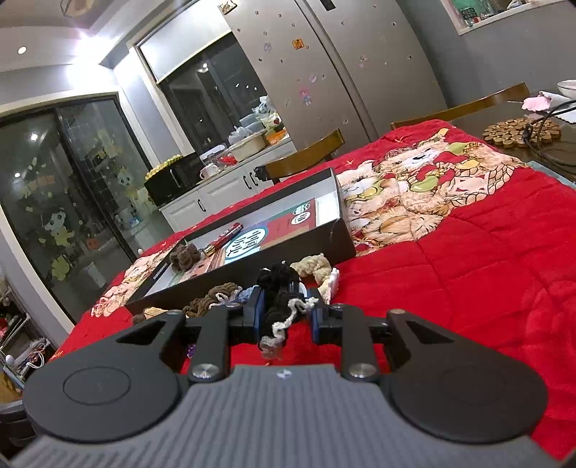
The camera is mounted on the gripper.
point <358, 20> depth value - 1.08 meters
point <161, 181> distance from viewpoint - 2.10 meters
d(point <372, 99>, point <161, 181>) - 1.76 meters
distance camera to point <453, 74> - 1.03 meters
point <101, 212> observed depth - 1.75 meters
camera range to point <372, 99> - 1.27 meters
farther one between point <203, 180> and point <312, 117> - Point <203, 180>
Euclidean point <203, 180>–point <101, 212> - 0.88 meters
